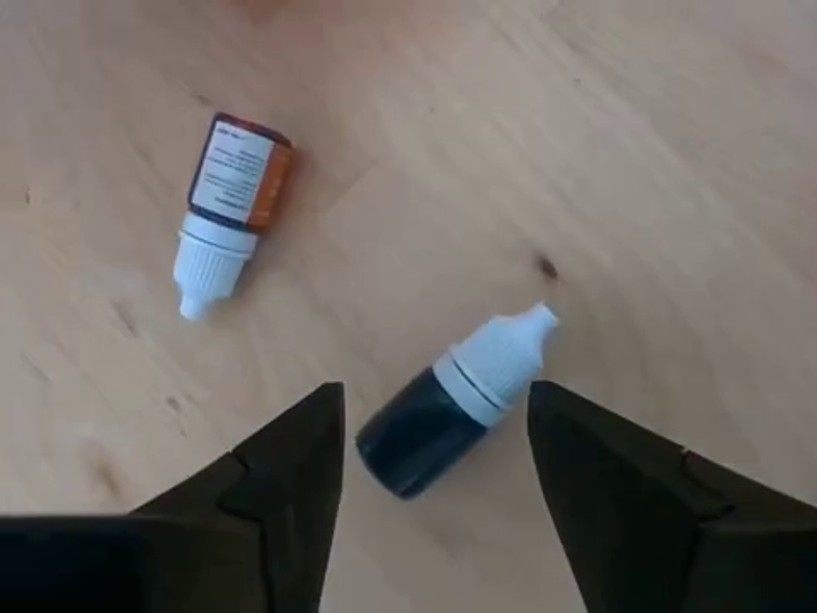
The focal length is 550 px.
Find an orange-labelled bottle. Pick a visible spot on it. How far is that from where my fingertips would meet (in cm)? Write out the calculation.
Where the fingertips would meet: at (434, 404), depth ≈ 10.9 cm
Orange-labelled bottle: at (228, 205), depth ≈ 12.5 cm
Forward = object depth - fingertip depth = 12.5 - 10.9 = 1.6 cm
Right of the fingertips ≈ -4.5 cm
Down from the fingertips ≈ -4.3 cm
Total distance = √(forward² + right² + down²) = √(1.6² + (-4.5)² + (-4.3)²) = 6.4 cm
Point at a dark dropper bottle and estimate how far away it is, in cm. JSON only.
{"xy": [451, 404], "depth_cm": 10.9}
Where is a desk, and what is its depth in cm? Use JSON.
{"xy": [720, 189], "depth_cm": 11.0}
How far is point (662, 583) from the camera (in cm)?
6.4
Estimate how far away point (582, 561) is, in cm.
8.4
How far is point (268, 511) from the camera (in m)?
0.059
